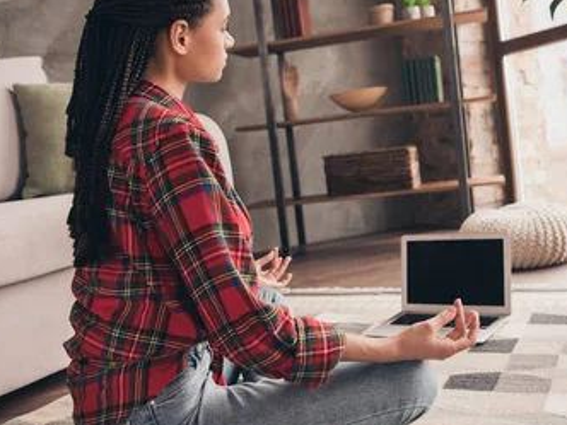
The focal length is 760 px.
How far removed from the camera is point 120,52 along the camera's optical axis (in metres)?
1.03

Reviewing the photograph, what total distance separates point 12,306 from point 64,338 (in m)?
0.21

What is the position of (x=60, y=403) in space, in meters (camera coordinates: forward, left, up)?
(1.75, 0.50, -0.43)

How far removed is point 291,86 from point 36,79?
1320mm

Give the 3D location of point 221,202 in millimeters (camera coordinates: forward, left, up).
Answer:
(943, 76, 13)

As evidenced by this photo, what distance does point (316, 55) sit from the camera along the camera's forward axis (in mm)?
4072

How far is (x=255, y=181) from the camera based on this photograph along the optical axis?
400cm

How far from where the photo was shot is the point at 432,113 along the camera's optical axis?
13.2ft

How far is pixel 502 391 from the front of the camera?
1473 millimetres

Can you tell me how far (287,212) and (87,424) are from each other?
2987 millimetres

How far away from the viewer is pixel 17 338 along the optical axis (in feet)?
5.98

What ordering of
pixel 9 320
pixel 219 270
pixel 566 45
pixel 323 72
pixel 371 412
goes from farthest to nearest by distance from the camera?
1. pixel 323 72
2. pixel 566 45
3. pixel 9 320
4. pixel 371 412
5. pixel 219 270

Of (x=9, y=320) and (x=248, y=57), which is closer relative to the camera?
(x=9, y=320)

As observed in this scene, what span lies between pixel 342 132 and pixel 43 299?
2507 millimetres

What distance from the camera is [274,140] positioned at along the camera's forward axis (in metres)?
3.47

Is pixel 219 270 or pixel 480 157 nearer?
pixel 219 270

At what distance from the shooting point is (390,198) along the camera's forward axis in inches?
167

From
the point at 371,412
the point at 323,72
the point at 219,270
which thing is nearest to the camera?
the point at 219,270

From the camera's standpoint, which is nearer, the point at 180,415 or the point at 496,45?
the point at 180,415

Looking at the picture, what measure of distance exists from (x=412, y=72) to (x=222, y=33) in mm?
2627

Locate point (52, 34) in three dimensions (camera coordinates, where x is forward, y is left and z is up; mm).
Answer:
(3555, 1069, 822)

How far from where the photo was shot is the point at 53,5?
3555 millimetres

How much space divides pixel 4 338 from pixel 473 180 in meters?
2.23
